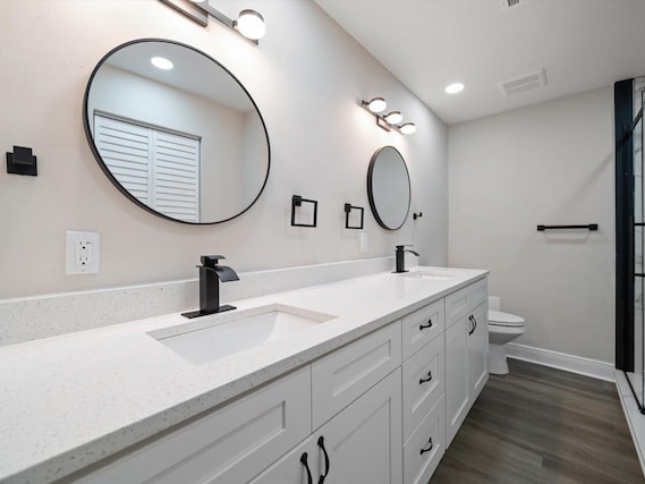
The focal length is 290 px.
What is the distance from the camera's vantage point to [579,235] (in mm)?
2432

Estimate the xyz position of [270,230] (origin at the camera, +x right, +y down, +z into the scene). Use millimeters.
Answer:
(-240, -52, 1345)

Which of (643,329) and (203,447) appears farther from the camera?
(643,329)

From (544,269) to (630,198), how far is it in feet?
2.62

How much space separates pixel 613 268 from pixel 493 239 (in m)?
0.90

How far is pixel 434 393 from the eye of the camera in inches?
50.5

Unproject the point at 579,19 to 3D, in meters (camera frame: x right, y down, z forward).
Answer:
(1.50, -1.29, 1.64)

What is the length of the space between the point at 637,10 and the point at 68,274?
291 centimetres

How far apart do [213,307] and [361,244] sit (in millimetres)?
1132

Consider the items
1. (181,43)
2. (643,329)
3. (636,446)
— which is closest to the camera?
(181,43)

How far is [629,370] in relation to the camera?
2222 millimetres

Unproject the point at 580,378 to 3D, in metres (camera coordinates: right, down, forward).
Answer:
(2.12, 1.11, 2.32)

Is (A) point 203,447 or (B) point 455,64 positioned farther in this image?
(B) point 455,64

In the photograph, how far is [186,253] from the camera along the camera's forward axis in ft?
3.50

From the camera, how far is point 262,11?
1.32m

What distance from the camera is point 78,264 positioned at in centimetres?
84

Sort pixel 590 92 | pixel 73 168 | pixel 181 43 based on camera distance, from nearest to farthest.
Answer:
pixel 73 168 < pixel 181 43 < pixel 590 92

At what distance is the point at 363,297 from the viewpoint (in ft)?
3.95

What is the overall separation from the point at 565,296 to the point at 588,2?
2.14 m

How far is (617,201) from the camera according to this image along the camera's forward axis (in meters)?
2.27

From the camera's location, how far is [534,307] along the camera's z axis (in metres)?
2.64

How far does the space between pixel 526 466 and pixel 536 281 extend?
173cm
